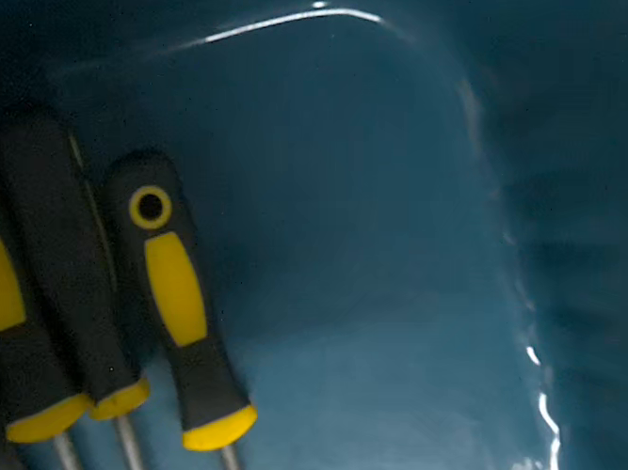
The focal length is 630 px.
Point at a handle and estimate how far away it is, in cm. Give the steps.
Position in the image: (145, 203)
Endpoints: (128, 155), (225, 447)
Size in the image = √((225 - 128)² + (447 - 155)²) = 308 px
True size ≈ 6.2 cm
Depth = focal length × true size / size in the image = 630 × 6.2 / 308 = 12.7 cm
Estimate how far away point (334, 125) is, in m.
0.150
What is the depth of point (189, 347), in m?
0.133
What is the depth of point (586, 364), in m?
0.155
